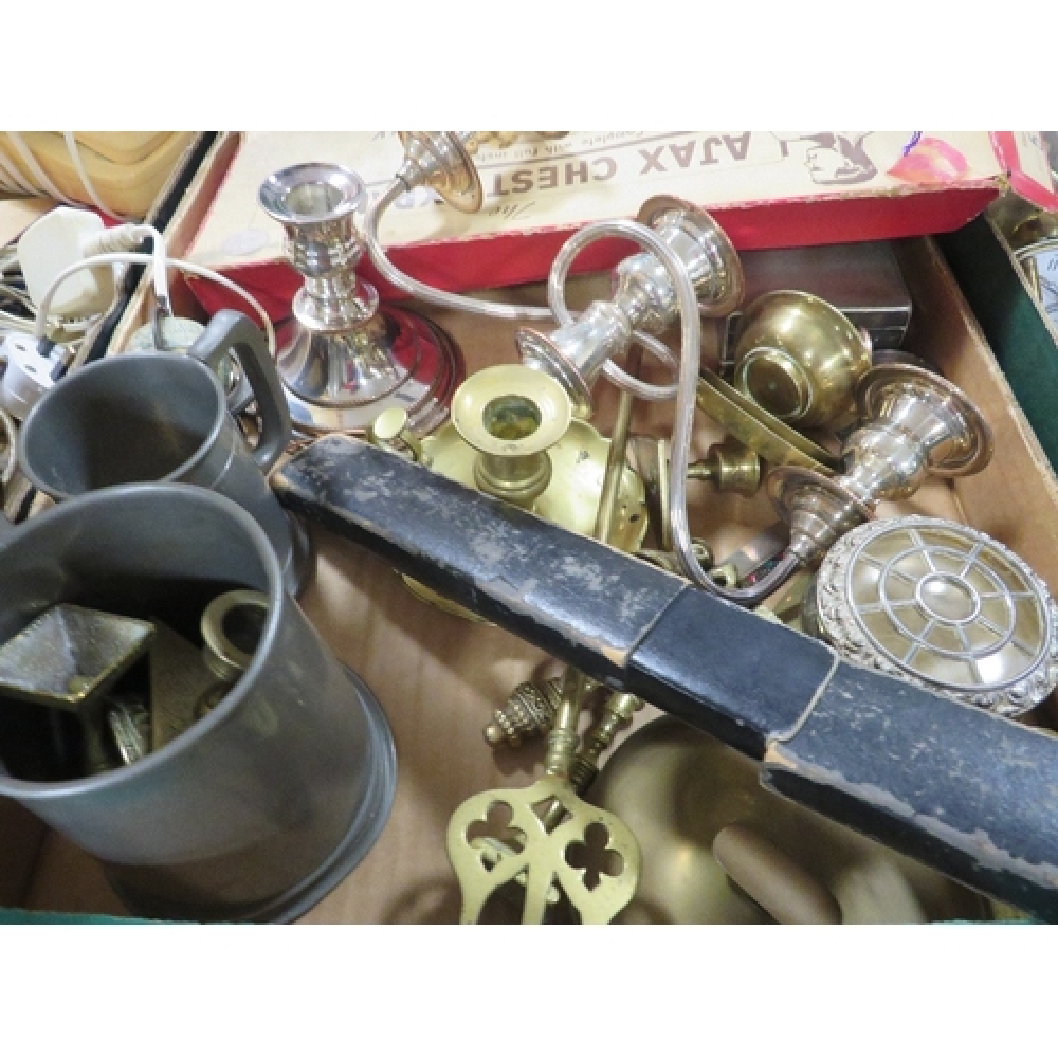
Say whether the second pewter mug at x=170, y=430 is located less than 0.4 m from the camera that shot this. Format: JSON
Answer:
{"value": false}
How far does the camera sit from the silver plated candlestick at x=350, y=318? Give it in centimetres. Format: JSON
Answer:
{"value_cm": 61.8}
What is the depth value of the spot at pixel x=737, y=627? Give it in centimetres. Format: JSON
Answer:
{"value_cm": 48.4}
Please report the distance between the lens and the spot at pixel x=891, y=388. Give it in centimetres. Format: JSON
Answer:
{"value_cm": 57.8}
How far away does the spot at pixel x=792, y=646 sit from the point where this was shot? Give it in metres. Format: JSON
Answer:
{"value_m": 0.479}
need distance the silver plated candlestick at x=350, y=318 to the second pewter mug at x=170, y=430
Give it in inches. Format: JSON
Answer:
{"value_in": 4.9}
